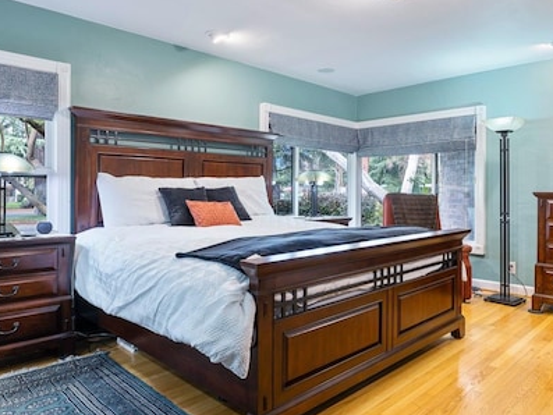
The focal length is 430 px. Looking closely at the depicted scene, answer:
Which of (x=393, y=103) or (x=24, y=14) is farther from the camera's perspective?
(x=393, y=103)

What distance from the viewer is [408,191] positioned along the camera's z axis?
5642 millimetres

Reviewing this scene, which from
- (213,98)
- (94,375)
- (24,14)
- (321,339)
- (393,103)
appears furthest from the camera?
(393,103)

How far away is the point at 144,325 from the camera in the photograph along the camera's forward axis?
2.26 meters

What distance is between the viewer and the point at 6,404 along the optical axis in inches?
89.1

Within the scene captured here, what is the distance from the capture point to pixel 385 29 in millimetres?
3522

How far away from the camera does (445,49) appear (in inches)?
156

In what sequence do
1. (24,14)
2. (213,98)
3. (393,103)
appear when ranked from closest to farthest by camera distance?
1. (24,14)
2. (213,98)
3. (393,103)

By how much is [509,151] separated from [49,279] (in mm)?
4382

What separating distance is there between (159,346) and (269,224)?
1.47 m

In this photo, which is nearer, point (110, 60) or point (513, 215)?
point (110, 60)

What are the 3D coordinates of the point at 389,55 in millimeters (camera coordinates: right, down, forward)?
(1125, -1521, 4155)

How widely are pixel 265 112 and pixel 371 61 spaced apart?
1.26 metres

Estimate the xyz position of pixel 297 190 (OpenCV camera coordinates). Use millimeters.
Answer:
(270, -228, 5414)

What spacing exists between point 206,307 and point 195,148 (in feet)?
8.27

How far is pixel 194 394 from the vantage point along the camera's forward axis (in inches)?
93.5

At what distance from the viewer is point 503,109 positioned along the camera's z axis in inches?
178

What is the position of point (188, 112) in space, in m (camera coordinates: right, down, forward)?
(-0.84, -0.93, 4.13)

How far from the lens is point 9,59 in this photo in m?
3.06

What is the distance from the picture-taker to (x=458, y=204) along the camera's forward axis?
16.4ft

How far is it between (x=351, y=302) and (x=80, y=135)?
2.51 m

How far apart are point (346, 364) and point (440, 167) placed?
368 centimetres

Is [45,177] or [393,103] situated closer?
[45,177]
